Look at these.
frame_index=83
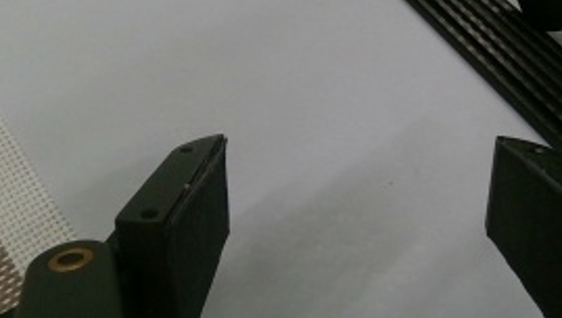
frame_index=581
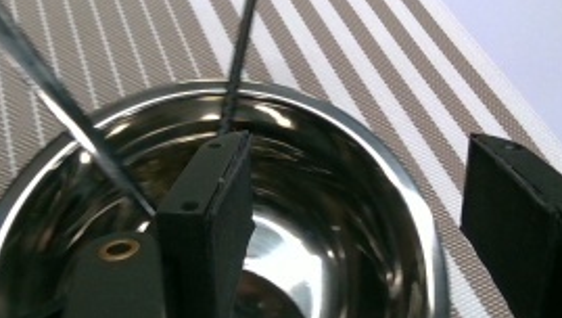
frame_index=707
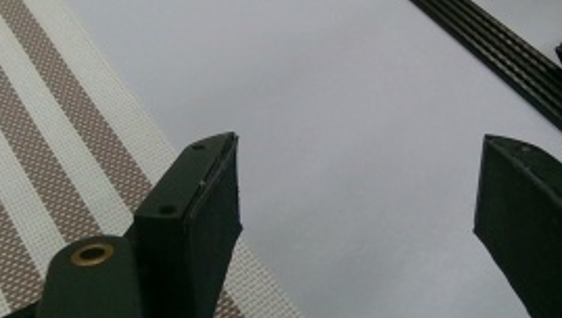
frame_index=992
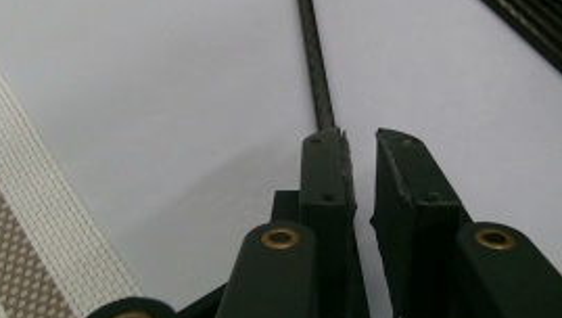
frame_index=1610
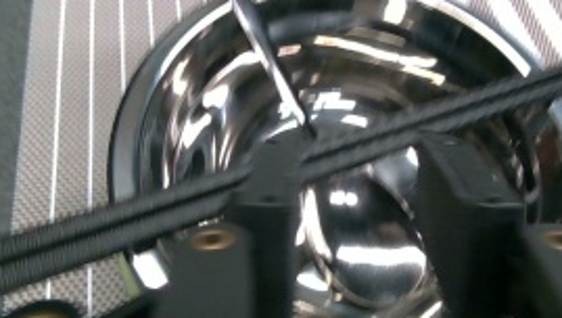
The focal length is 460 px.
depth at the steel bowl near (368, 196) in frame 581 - 16.3 centimeters
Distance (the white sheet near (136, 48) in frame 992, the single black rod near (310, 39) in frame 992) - 5.4 centimeters
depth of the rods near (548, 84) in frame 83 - 14.6 centimeters
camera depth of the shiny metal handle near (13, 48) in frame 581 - 14.7 centimeters
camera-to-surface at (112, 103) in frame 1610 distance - 19.3 centimeters
